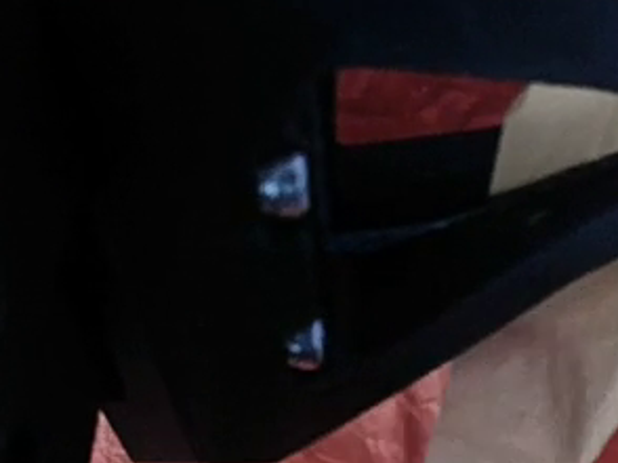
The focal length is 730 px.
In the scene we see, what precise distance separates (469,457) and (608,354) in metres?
0.024

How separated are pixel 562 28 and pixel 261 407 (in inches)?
1.88

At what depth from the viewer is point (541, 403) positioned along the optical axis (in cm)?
9.6

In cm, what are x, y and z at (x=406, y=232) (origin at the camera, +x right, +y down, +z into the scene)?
(1.1, 0.0, 8.4)

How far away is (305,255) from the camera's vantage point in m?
0.063

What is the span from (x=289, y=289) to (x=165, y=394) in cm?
1.8

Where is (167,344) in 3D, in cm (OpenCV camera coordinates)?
(-1.3, 1.0, 6.5)

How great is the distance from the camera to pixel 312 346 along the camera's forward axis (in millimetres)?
72

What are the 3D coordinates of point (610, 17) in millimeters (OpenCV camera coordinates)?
(25, -18, 55)

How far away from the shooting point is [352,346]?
0.077 m

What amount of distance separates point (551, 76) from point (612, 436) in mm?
71

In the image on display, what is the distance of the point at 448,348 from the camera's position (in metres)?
0.079

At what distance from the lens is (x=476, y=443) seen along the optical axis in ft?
0.318

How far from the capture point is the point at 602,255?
7.8 centimetres

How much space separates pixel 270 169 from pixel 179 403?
0.097ft

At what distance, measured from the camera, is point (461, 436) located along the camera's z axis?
97 millimetres

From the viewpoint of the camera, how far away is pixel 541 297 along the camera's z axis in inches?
3.12

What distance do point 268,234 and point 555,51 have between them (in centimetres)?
2.8
